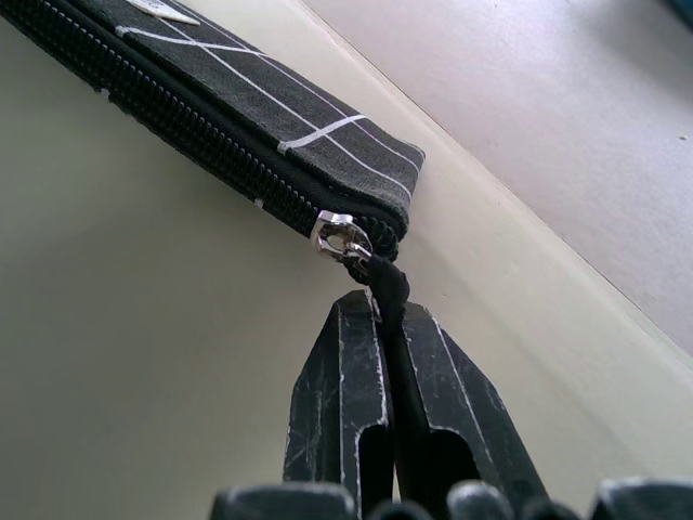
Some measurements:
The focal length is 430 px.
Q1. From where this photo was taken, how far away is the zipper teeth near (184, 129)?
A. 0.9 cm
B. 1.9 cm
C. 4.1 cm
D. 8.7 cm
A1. D.

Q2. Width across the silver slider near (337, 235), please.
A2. 1.3 cm.

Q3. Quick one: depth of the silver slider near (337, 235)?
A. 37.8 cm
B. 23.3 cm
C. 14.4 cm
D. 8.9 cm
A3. D.

